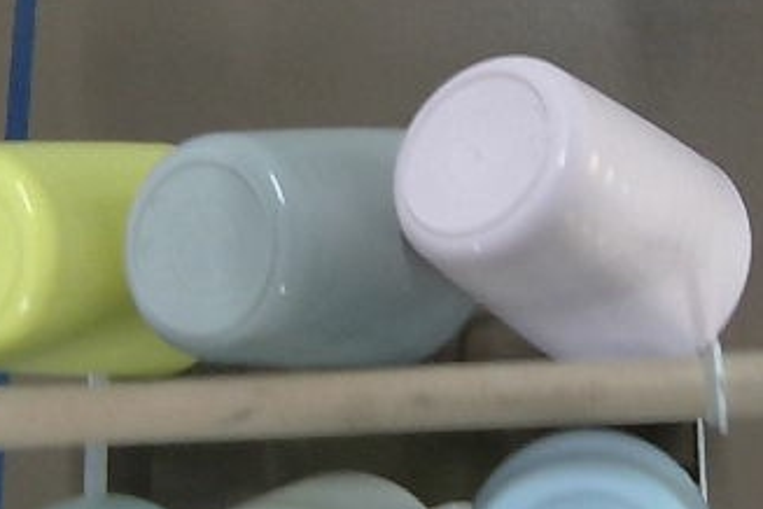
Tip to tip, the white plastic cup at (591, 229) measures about 10 cm.
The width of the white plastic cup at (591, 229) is 6 cm.
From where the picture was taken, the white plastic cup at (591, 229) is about 26 cm away.
